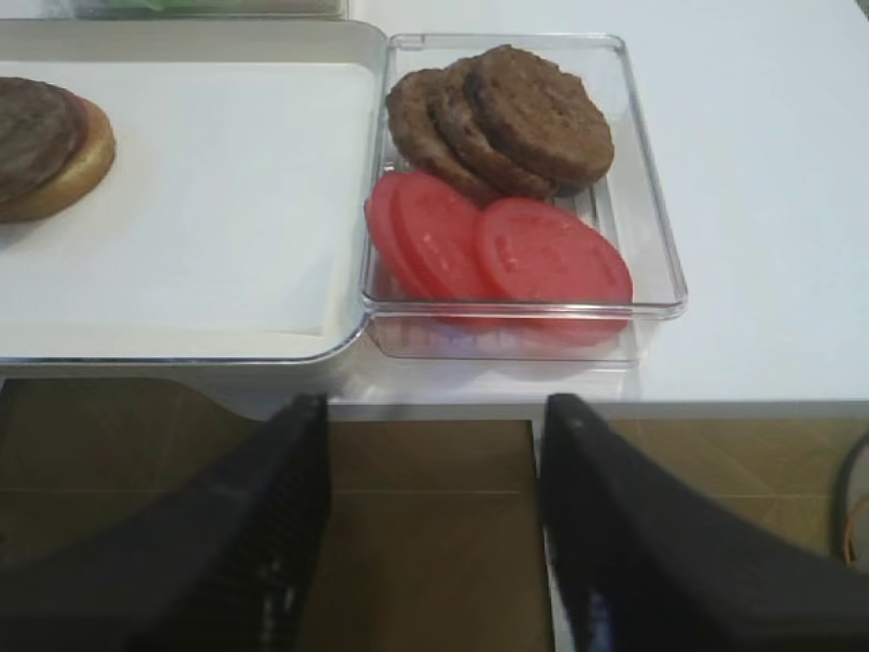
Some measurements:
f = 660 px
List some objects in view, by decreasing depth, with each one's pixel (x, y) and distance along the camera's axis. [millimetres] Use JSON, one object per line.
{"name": "clear plastic container", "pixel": [626, 207], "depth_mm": 360}
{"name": "white tray", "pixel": [226, 224], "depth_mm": 352}
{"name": "brown burger patty", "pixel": [41, 125], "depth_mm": 341}
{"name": "brown burger patty", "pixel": [541, 116], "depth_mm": 337}
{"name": "brown burger patty", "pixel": [409, 103], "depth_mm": 331}
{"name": "brown burger patty", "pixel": [456, 122], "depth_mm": 320}
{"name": "red tomato slice", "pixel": [530, 250], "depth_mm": 311}
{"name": "red tomato slice", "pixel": [435, 223], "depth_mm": 292}
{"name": "red tomato slice", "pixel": [380, 205], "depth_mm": 281}

